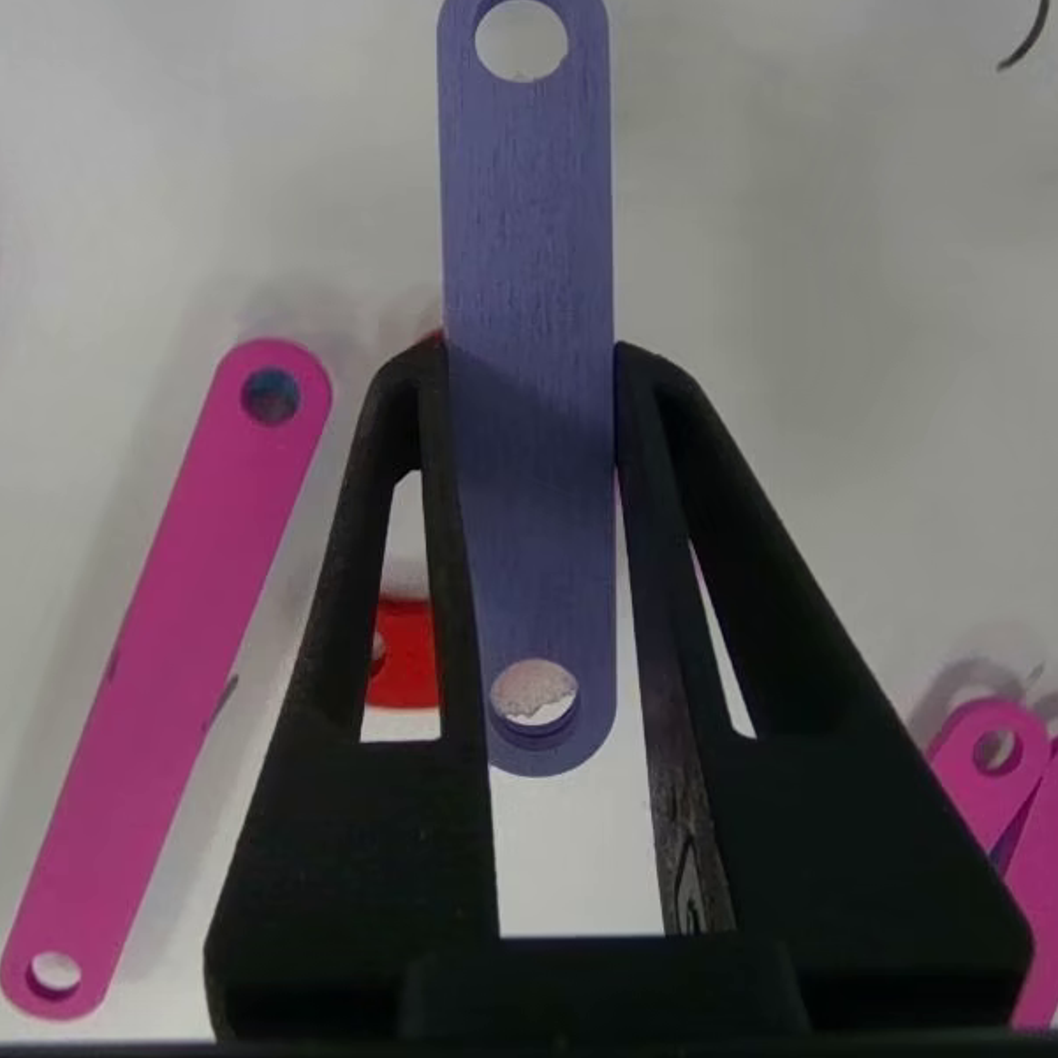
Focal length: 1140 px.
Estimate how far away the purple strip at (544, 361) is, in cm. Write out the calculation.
Real span ≈ 1.9 cm
Edges: (448, 364), (614, 360)
Apparent span = √((614 - 448)² + (364 - 360)²) = 166 px
Distance from the camera = focal length × real span / apparent span = 1140 × 1.9 / 166 = 13.0 cm
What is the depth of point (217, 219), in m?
0.192
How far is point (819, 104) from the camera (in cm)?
19.5
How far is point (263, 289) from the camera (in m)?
0.194
